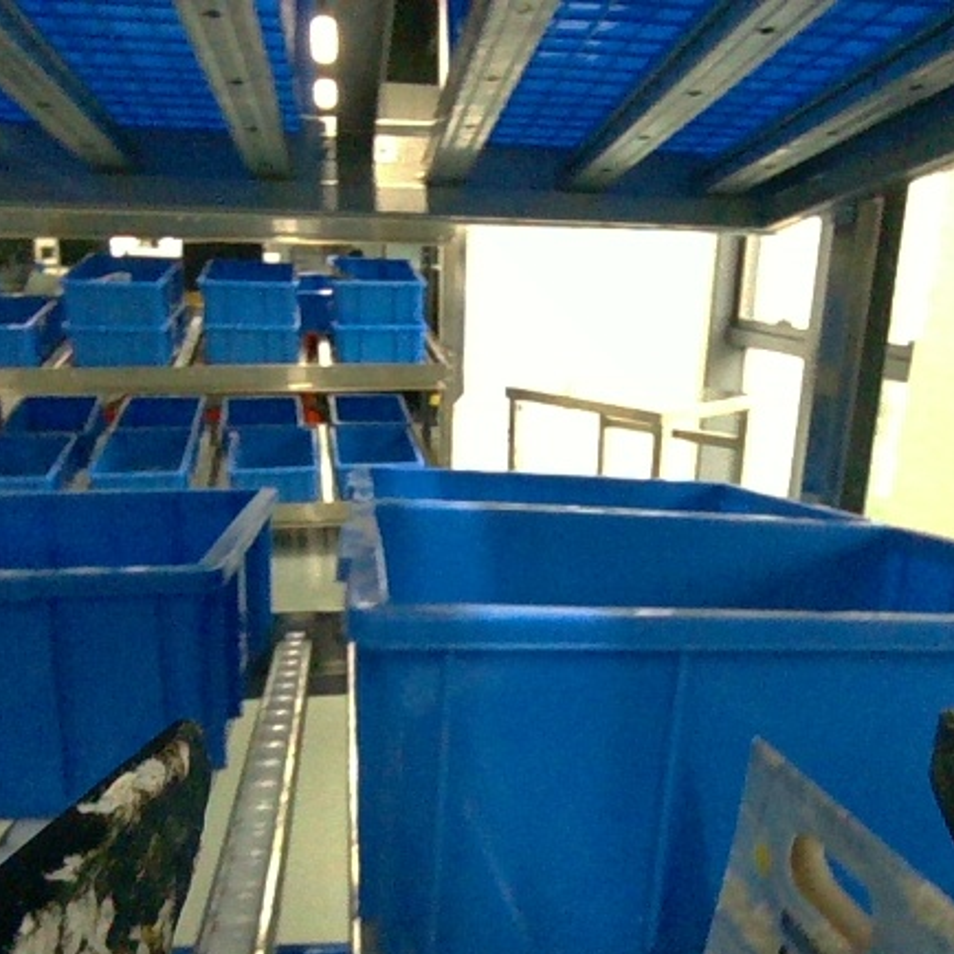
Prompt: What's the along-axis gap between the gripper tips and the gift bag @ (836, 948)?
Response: Ignoring sideways offset, the gift bag @ (836, 948) is ahead of the fingertips along the gripper's pointing direction by 8.7 cm.

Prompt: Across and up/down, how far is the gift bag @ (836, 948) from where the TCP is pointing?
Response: Aligning the claw with the gift bag @ (836, 948) in the tool frame takes 8.8 cm right and 16.3 cm down.

